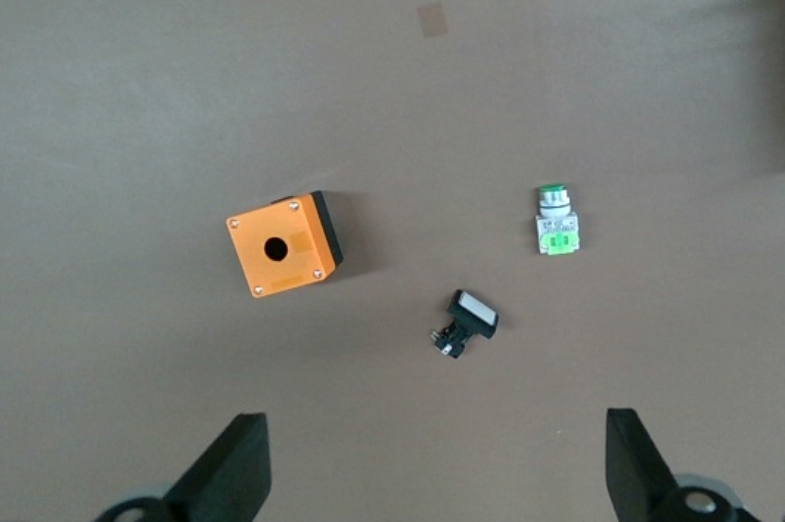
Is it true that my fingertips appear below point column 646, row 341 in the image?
yes
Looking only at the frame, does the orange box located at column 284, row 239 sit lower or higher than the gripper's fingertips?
higher
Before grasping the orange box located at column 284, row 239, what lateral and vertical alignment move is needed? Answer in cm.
left 15.9 cm, up 0.5 cm
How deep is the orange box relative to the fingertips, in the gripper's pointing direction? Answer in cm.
roughly 33.8 cm
